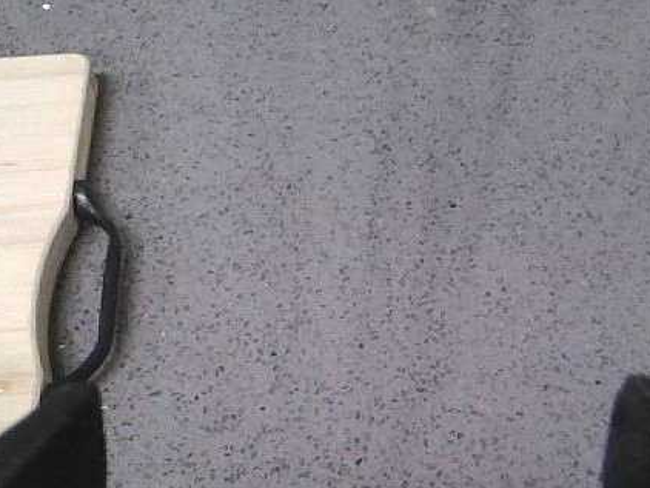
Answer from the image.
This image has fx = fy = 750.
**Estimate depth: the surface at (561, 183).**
35.1 centimeters

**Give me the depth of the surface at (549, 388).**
29.0 centimeters

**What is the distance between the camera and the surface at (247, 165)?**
36.3 centimeters

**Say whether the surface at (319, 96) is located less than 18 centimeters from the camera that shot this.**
no

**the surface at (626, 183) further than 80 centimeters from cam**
no

